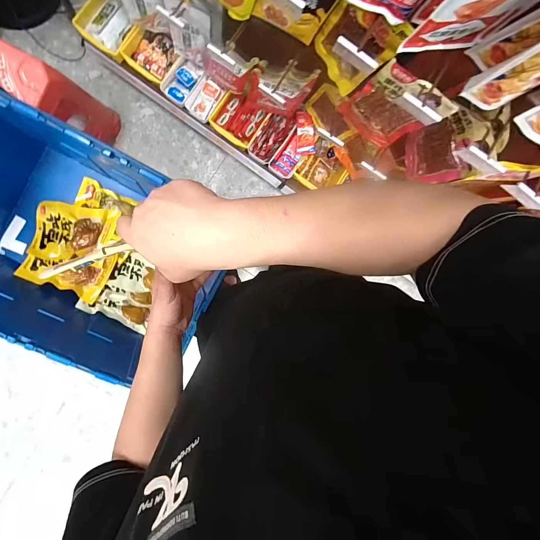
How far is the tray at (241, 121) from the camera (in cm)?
114.8
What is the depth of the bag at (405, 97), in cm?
73.4
